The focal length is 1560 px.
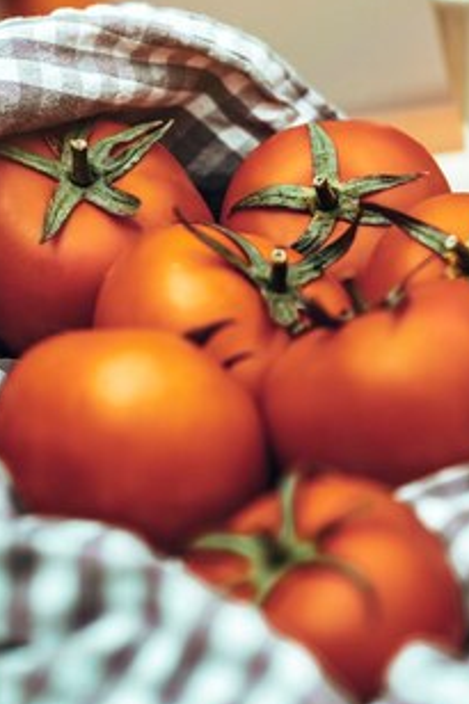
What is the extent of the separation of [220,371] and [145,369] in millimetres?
21

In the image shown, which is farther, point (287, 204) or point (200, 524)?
point (287, 204)

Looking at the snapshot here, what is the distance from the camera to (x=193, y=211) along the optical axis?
50cm

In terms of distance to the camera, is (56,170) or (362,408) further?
(56,170)

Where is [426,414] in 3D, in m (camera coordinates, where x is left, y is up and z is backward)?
(-0.04, -0.01, -0.37)

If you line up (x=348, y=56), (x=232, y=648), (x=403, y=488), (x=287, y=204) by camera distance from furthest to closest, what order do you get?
(x=348, y=56), (x=287, y=204), (x=403, y=488), (x=232, y=648)

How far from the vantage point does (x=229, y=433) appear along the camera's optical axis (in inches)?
14.4

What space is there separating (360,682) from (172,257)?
0.14m

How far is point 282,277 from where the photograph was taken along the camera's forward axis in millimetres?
409

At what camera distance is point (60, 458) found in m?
0.37

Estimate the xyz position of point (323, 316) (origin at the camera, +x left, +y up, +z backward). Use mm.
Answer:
(-22, 9, -377)

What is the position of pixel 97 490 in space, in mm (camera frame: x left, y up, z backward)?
(31, -32, -364)

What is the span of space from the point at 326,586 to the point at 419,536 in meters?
0.03

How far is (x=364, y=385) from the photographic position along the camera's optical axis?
0.36 metres

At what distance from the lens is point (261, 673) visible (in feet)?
1.03

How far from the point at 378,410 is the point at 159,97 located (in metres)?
0.20

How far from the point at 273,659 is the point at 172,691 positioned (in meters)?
0.02

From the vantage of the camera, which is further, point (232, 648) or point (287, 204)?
point (287, 204)

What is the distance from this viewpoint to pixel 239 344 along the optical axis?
40cm

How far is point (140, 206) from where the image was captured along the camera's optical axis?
48 centimetres

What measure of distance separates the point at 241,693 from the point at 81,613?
0.15 ft

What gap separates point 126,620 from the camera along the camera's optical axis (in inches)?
13.1

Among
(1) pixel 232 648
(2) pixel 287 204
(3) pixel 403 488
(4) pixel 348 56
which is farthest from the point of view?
(4) pixel 348 56
